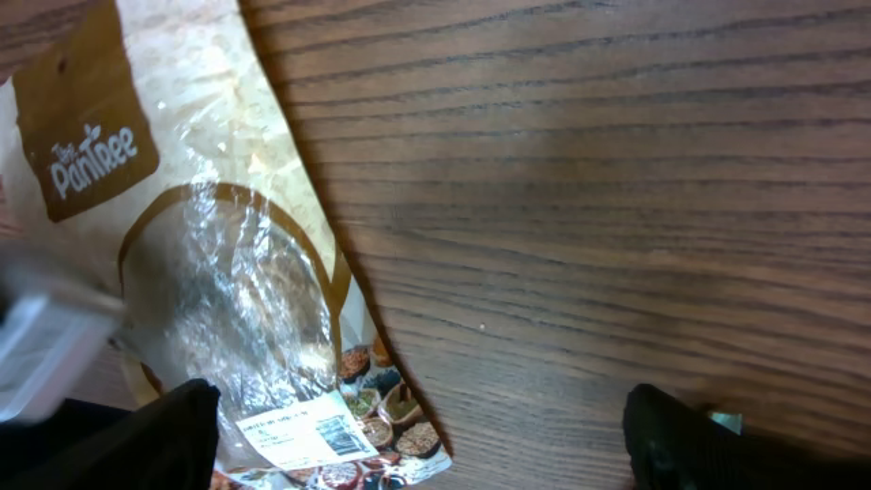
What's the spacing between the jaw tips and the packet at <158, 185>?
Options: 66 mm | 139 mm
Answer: 139 mm
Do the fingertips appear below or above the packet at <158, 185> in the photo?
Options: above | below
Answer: below
